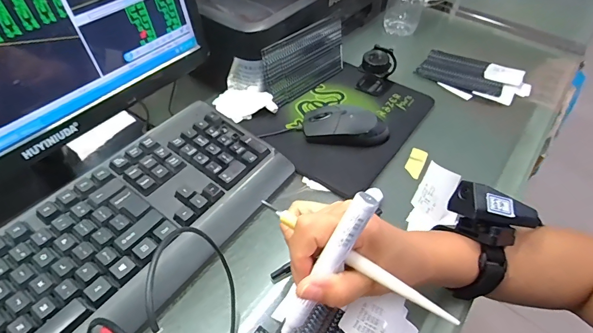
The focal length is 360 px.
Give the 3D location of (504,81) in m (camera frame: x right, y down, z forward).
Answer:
(0.340, -0.140, 0.584)

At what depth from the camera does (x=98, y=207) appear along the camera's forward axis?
35.1cm

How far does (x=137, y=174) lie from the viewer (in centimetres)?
38.1

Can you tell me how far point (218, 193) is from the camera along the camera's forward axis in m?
0.39

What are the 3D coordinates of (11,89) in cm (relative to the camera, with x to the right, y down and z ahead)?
(-43.6, -11.8, 54.8)

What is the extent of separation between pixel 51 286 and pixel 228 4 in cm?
37.5

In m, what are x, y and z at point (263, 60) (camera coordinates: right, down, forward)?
(-0.044, -0.140, 0.470)

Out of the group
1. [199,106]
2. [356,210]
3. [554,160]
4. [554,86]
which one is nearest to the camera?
[356,210]

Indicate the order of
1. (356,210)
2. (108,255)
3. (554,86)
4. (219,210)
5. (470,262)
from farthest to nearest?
(554,86) > (219,210) > (108,255) > (470,262) > (356,210)

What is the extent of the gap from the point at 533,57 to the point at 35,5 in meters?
0.77

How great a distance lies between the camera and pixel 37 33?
0.32m

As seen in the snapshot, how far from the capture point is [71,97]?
36.6 centimetres

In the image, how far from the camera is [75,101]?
1.208 ft

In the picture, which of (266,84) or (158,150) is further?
(266,84)

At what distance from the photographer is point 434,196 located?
1.271ft

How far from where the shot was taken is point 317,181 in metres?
0.43

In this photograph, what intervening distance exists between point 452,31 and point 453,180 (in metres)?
0.54

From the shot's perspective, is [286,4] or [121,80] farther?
[286,4]

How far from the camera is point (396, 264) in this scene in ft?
0.85

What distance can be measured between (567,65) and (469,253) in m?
0.56

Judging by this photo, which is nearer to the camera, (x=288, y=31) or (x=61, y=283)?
(x=61, y=283)

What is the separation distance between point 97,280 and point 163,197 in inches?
3.77

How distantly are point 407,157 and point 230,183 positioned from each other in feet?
0.75
